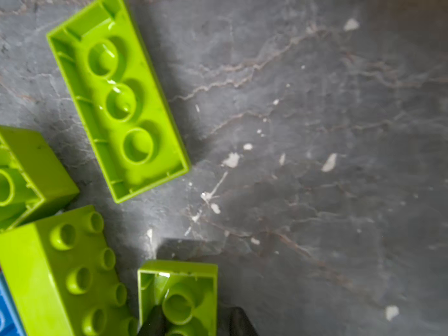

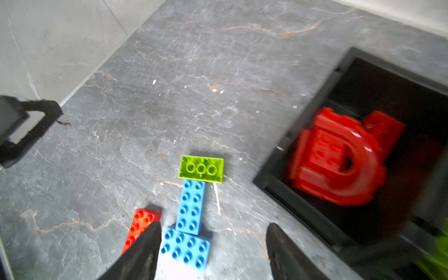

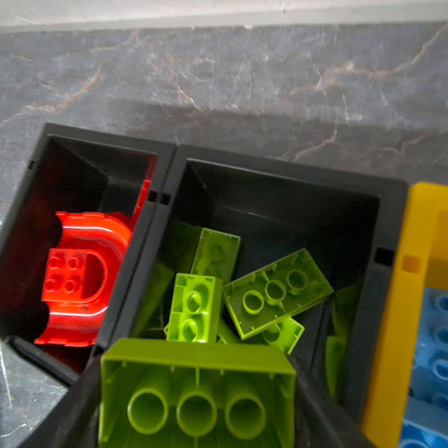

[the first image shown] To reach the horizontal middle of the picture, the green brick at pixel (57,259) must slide right.
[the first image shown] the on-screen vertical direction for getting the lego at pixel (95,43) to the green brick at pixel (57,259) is down
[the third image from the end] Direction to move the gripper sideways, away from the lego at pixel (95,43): right.
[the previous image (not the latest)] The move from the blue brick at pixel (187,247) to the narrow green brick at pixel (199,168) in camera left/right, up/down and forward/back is 0.013 m to the right, 0.089 m up and 0.031 m forward.
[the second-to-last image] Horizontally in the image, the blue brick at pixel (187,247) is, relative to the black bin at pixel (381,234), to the left.
